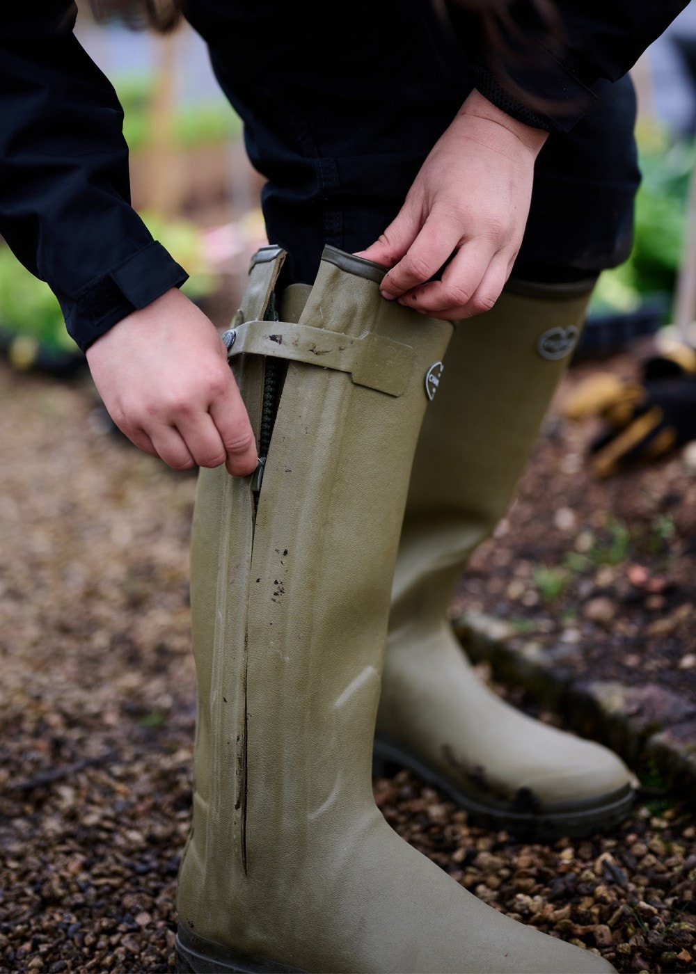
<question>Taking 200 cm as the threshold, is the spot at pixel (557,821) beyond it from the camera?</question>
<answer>No.</answer>
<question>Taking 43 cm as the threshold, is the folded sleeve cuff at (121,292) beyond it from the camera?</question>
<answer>Yes.</answer>
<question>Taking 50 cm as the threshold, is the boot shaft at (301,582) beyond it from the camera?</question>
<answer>Yes.</answer>
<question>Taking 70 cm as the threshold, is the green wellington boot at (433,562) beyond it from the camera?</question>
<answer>Yes.</answer>
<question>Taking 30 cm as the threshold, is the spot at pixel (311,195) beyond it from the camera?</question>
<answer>Yes.</answer>
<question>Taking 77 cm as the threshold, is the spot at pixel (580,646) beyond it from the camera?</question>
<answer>Yes.</answer>
